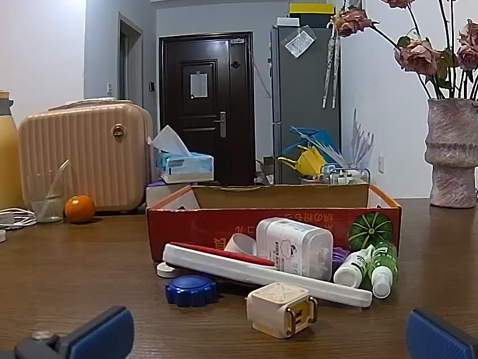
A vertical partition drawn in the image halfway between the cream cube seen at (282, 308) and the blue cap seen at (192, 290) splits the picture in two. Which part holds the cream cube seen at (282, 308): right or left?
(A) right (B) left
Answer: (A) right
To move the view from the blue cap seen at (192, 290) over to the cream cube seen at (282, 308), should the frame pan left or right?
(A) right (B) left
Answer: (A) right
